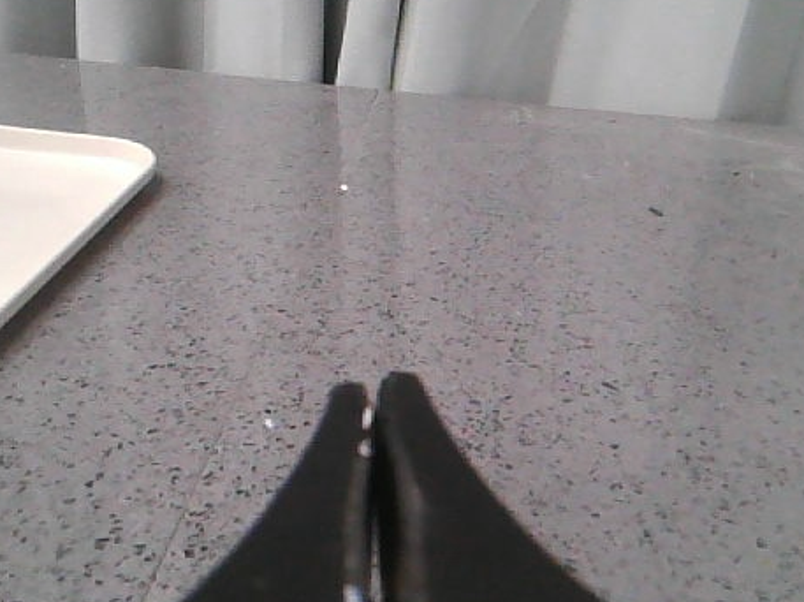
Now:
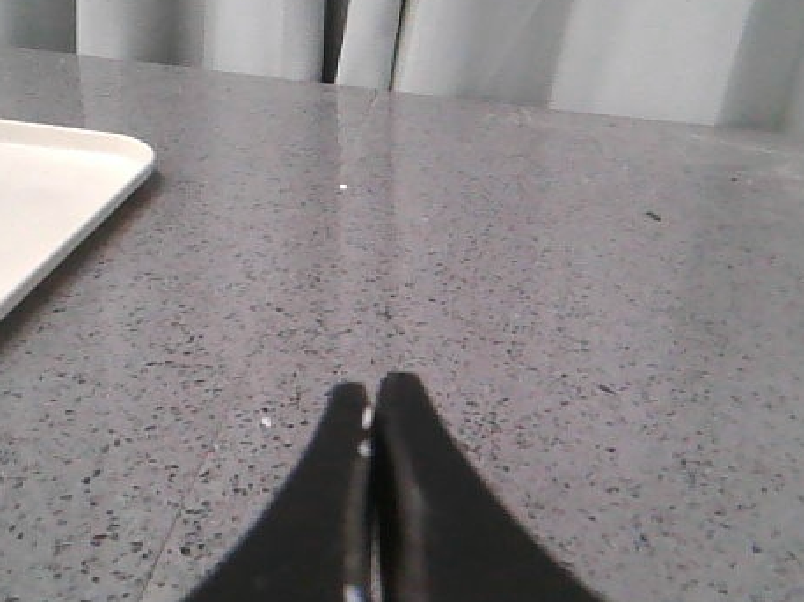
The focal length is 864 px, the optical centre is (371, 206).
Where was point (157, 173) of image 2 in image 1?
[158, 177]
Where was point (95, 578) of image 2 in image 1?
[99, 581]
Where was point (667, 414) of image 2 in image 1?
[670, 410]
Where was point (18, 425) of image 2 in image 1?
[21, 429]
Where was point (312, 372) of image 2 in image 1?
[314, 372]
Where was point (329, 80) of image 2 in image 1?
[330, 80]
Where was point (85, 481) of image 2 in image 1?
[88, 485]
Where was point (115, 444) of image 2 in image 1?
[117, 447]
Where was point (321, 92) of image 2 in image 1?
[321, 93]
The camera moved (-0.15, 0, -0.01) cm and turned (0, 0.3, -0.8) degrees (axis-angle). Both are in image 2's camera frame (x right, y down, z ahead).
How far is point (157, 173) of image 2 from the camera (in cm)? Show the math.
Match in image 1: (158, 177)
Lens distortion: small
Without the rotation = (158, 177) rotated by (0, -0.3, 0.8) degrees = (154, 174)
Shift in x = 154 - 157 = -3 px, too small to triangulate
Depth by eye ~ 44.7 cm
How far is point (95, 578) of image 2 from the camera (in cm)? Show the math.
Match in image 1: (99, 581)
Lens distortion: small
Without the rotation = (99, 581) rotated by (0, -0.3, 0.8) degrees = (89, 578)
Shift in x = 89 - 95 = -6 px, too small to triangulate
Depth by eye ~ 20.8 cm
